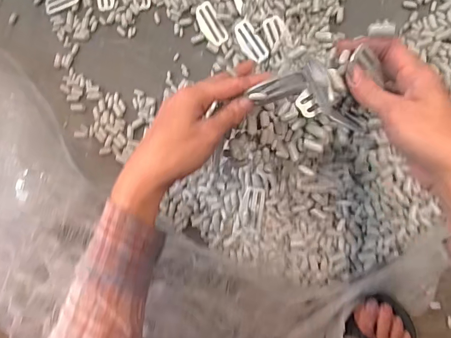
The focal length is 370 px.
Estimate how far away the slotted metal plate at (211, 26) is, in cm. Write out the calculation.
Edges: (198, 5), (221, 45)
True size ≈ 6.5 cm
Apparent size = √((221 − 198)² + (45 − 5)²) = 46 px
Distance from the camera = focal length × true size ÷ apparent size = 370 × 6.5 ÷ 46 = 52.3 cm
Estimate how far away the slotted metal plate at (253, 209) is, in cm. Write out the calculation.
Edges: (257, 187), (250, 229)
True size ≈ 5.3 cm
Apparent size = √((257 − 250)² + (229 − 187)²) = 43 px
Distance from the camera = focal length × true size ÷ apparent size = 370 × 5.3 ÷ 43 = 45.6 cm
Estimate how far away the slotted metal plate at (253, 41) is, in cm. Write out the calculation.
Edges: (236, 23), (263, 60)
True size ≈ 6.3 cm
Apparent size = √((263 − 236)² + (60 − 23)²) = 46 px
Distance from the camera = focal length × true size ÷ apparent size = 370 × 6.3 ÷ 46 = 50.7 cm
